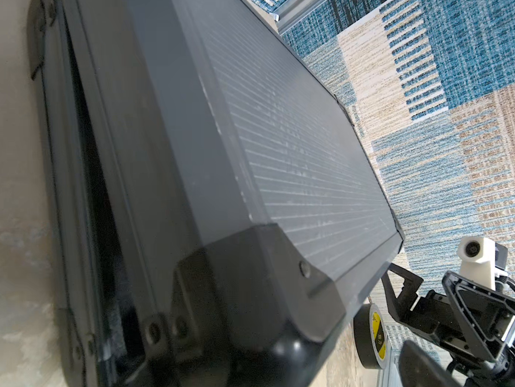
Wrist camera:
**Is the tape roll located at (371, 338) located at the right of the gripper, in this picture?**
Yes

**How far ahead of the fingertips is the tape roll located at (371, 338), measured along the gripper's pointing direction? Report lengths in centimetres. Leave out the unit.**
23.1

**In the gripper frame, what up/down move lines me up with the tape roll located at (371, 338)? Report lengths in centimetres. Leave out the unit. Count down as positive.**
29.5

